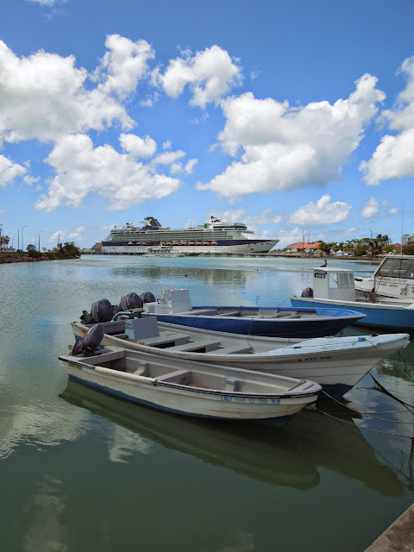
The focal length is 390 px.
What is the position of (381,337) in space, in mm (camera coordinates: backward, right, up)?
(-6867, 3072, -1085)

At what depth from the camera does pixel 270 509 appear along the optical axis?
4.83m

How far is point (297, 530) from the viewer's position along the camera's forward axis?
4473 mm

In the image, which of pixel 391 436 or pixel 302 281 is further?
pixel 302 281

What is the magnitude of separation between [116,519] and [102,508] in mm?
288

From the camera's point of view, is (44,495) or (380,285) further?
(380,285)

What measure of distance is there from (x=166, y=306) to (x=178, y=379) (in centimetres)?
506

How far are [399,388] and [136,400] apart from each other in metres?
6.20

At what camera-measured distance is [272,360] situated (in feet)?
23.5

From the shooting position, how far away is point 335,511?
4.79 metres

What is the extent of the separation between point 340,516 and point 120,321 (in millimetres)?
7857

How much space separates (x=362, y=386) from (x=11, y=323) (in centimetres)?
1463

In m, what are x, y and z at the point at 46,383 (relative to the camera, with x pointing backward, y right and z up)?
(-9.55, -3.93, -2.63)

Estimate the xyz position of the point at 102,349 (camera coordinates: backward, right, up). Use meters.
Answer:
(-9.45, -2.54, -1.78)

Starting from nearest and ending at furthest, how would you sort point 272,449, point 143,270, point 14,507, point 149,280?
point 14,507, point 272,449, point 149,280, point 143,270

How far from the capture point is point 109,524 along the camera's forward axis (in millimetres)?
4539

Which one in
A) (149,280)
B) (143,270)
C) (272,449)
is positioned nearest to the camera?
(272,449)

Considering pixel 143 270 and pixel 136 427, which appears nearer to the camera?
pixel 136 427

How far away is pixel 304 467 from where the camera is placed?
5738 millimetres

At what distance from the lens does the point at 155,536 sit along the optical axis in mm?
4352

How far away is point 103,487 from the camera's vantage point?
5219 mm

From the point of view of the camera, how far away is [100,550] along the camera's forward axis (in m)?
4.16

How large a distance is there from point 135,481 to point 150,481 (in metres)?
0.20
